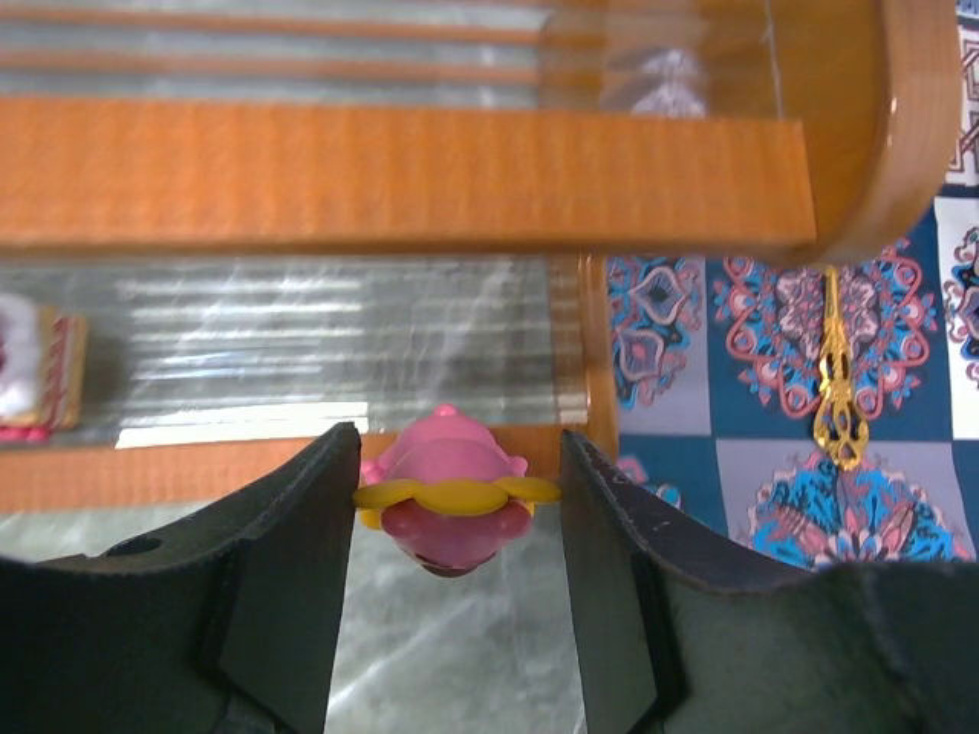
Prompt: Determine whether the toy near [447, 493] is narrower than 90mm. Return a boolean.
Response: True

